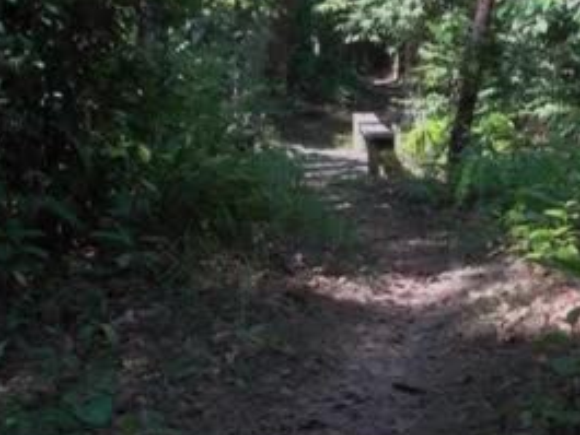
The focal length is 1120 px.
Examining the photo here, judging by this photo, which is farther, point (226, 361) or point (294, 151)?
point (294, 151)

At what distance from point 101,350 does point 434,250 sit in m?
4.20

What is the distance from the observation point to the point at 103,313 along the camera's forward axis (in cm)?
612

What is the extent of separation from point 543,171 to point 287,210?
258cm

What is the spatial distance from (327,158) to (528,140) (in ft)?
15.4

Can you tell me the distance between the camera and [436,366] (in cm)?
611

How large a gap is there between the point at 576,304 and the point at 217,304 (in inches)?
81.1

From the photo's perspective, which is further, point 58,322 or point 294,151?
point 294,151

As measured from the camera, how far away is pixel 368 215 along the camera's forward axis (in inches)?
434

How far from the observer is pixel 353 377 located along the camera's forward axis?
5972 mm

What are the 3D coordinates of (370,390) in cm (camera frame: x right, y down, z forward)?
(42, 90, 581)

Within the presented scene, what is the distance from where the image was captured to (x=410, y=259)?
9.03m

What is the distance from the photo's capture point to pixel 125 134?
686cm

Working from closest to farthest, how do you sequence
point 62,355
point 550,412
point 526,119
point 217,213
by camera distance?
point 550,412
point 62,355
point 217,213
point 526,119

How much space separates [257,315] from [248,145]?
2.21 meters

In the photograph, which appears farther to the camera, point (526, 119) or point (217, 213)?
point (526, 119)

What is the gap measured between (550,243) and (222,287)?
7.26 feet

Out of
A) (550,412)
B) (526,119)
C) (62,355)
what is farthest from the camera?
(526,119)

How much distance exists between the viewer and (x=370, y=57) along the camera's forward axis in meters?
34.3

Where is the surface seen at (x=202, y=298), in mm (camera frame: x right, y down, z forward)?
(-504, 470, 6572)

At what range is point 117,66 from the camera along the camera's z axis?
676cm

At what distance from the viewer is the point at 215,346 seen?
6.00m

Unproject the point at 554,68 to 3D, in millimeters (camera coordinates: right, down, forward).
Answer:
(3596, -2027, 15051)
